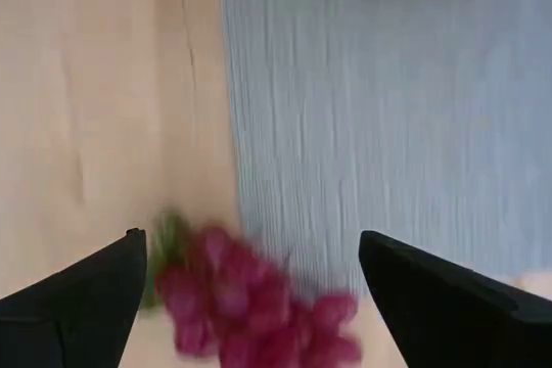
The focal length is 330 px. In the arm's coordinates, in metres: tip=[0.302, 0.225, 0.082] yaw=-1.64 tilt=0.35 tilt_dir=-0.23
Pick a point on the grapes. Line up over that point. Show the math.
Grapes: at (245, 301)
Spot straight below the gripper: (236, 214)
Offset right in the image ≈ 0.002 m
Offset up in the image ≈ -0.041 m
Image right, in the arm's axes = (cos(yaw), sin(yaw)) = (cos(-1.64), sin(-1.64)) = (-0.069, -0.998)
Image up, in the arm's axes = (-sin(yaw), cos(yaw)) = (0.998, -0.069)
Move = offset right × image right + offset up × image up = 0.002 × (-0.069, -0.998) + (-0.041) × (0.998, -0.069) = (-0.041, 0.001) m
New position = tip + move = (0.302, 0.225) + (-0.041, 0.001) = (0.261, 0.226) m
Distance to move = √((-0.041)² + 0.001²) = 0.041 m
Lined up to begin with (within 0.02 m)? 0.041 ≥ 0.02, so no
